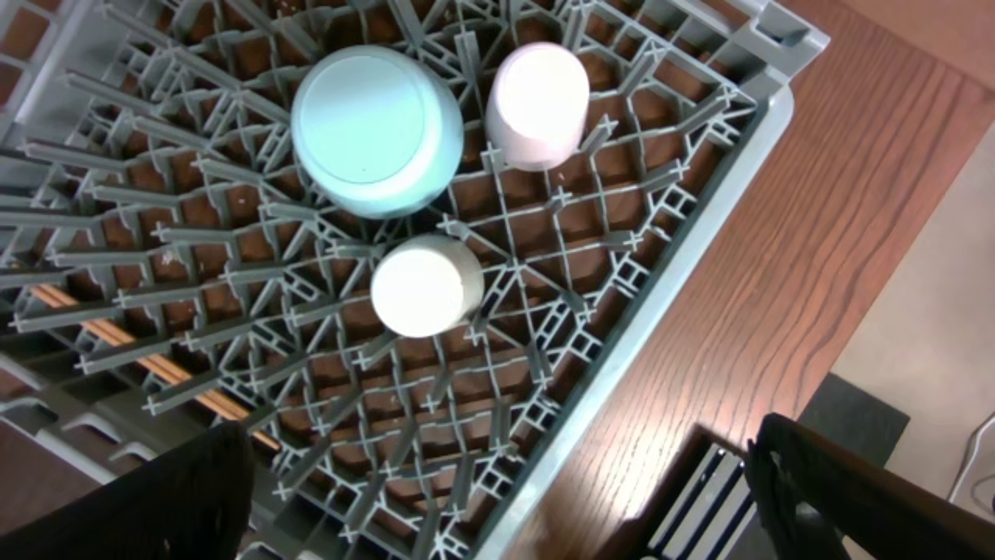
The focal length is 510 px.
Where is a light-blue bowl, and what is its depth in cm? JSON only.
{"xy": [375, 115], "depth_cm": 31.9}
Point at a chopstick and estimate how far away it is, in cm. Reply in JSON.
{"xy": [47, 293], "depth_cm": 41.5}
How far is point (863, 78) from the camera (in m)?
0.40
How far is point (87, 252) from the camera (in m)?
0.40
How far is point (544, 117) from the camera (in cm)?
31.0
